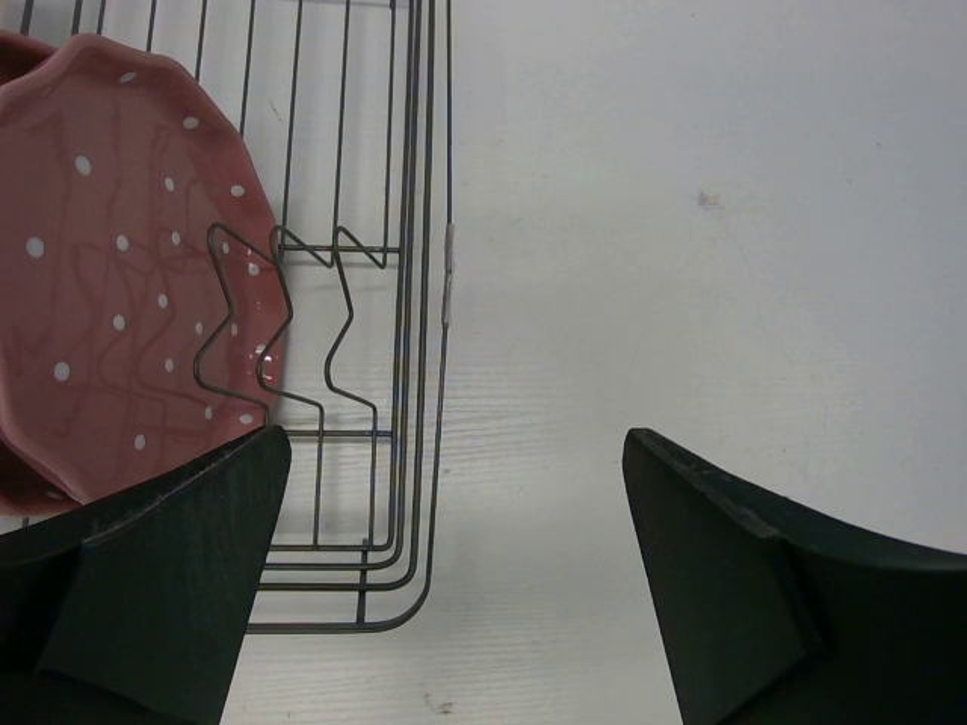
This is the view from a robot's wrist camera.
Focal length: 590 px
<question>How far across, left or right, is the pink plate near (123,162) from the jaws? In inches, please.</question>
<answer>5.6 in left</answer>
<question>After going 2.6 in forward, am I still short of the pink plate?</question>
<answer>yes</answer>
